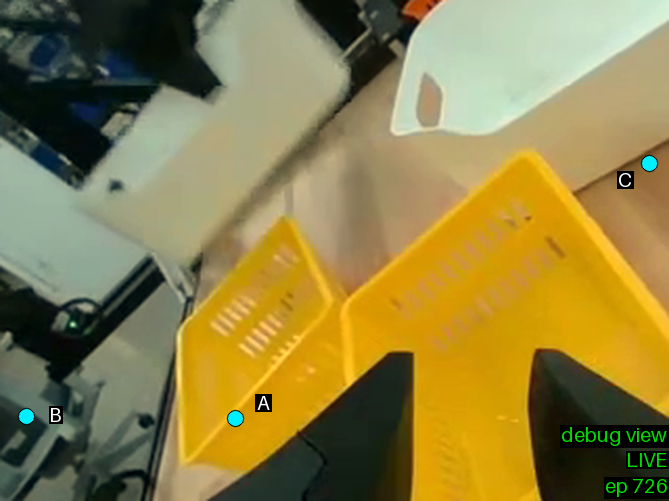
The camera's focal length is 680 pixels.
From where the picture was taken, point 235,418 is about 332 millimeters away.
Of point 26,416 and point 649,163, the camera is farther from point 26,416.
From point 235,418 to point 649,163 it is 228 millimeters.
